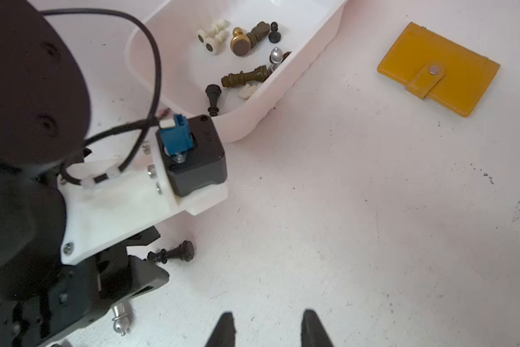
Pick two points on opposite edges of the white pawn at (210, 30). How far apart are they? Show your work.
Real size ≈ 4.6 cm
Opposite edges: (198, 39), (225, 19)
Size in the image = √((225 − 198)² + (39 − 19)²) = 34 px
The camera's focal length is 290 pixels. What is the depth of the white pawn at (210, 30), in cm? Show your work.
Depth = focal length × real size / size in the image = 290 × 4.6 / 34 = 39.2 cm
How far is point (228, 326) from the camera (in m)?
0.087
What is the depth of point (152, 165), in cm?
15.0
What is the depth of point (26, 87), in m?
0.084
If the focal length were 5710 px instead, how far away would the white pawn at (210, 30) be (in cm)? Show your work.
Depth = focal length × real size / size in the image = 5710 × 4.6 / 34 = 772.5 cm
